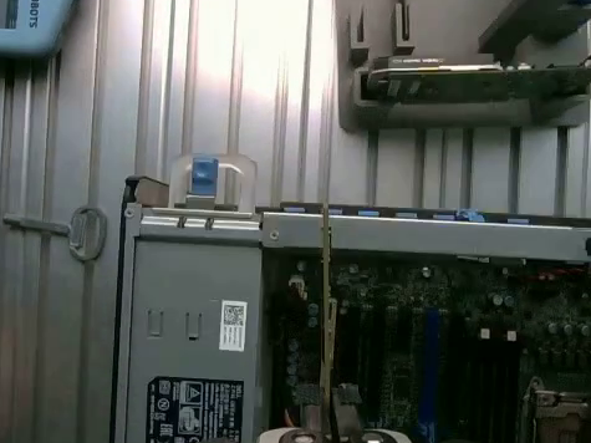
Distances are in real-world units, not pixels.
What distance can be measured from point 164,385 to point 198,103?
0.826 feet

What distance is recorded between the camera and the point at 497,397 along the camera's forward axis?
386 mm

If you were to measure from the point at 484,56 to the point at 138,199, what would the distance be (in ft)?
1.019

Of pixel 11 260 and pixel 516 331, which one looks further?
pixel 11 260

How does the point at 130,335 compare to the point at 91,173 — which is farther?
the point at 91,173

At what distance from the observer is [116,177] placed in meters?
0.421

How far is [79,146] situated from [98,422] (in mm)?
238

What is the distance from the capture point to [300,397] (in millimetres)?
391

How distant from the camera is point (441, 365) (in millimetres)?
389

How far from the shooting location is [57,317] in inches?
16.44

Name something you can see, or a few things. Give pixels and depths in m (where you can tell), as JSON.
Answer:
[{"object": "ram", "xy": [327, 301]}, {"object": "motherboard", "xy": [487, 339], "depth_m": 0.385}]

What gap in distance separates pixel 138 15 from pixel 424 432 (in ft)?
1.379

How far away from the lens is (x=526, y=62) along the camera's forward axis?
0.408 m

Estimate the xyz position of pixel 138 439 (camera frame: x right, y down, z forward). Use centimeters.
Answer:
(-8.1, 11.4, 25.1)

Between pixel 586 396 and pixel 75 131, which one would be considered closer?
pixel 586 396

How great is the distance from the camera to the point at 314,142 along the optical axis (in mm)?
417

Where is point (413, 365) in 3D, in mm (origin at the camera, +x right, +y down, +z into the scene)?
(95, 116, 391)

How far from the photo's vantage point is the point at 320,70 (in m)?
0.419
